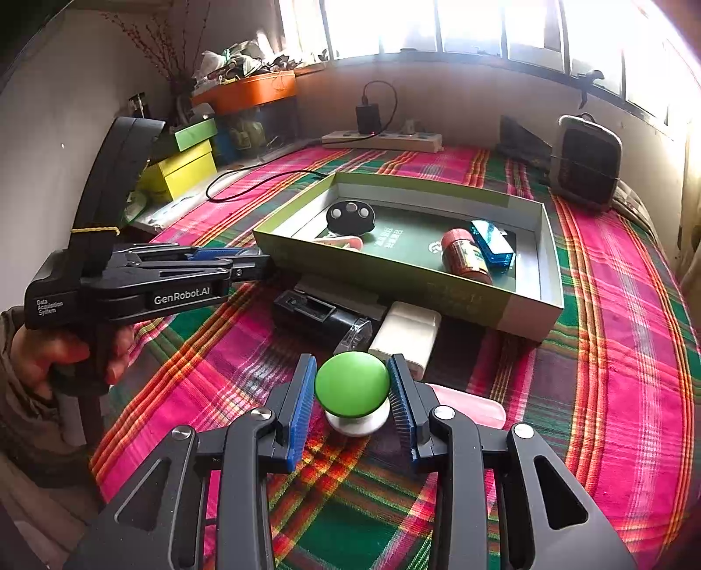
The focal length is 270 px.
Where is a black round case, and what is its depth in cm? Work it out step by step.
Pixel: (350, 217)
Endpoints: (326, 218), (374, 218)
Apparent size = 374 - 326 = 48 px
Real size ~ 4.6 cm
Depth = focal length * real size / apparent size = 270 * 4.6 / 48 = 25.9 cm
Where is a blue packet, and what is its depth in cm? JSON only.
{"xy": [491, 242], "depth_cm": 20.0}
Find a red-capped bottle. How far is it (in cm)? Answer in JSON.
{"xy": [465, 255], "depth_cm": 16.8}
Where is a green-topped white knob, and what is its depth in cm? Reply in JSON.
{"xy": [352, 387], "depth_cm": 11.1}
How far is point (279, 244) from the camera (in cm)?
21.0
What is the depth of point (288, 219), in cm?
25.5
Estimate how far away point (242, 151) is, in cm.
59.2
